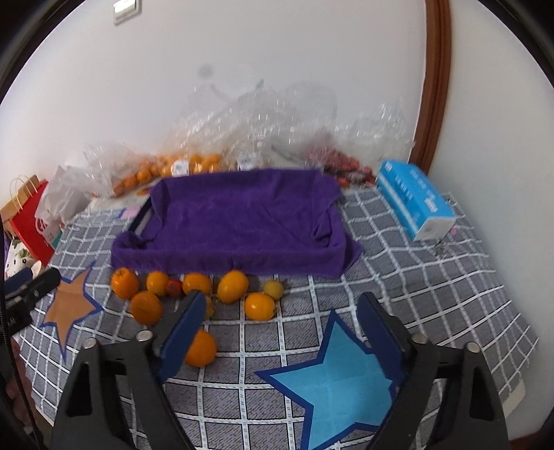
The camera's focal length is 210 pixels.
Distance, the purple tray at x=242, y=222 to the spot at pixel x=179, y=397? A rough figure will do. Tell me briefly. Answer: Looks like 26cm.
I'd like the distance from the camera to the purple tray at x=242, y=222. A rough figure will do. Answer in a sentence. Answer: It's roughly 33cm from the lens.
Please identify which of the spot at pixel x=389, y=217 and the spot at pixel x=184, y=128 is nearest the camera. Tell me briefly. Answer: The spot at pixel x=389, y=217, it seems.
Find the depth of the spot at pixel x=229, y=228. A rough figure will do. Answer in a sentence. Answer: It's roughly 32cm from the lens.
